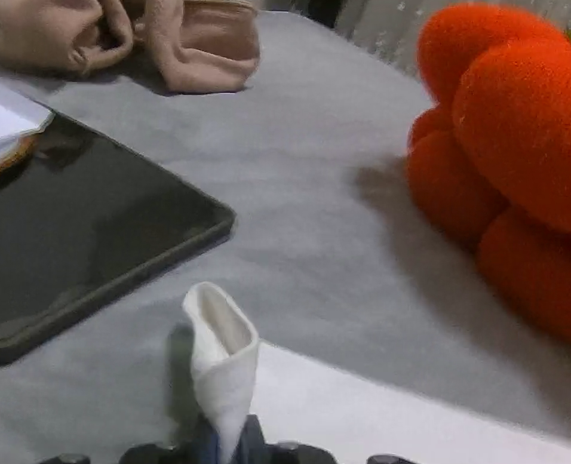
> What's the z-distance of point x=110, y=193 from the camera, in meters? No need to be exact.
approximately 0.23 meters
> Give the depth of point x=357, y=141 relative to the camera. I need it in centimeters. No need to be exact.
approximately 46 centimeters
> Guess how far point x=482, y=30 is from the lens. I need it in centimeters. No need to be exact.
approximately 28 centimeters
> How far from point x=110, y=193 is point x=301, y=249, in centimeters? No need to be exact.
approximately 11 centimeters
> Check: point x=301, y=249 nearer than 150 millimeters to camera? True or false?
false
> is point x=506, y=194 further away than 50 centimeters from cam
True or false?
false
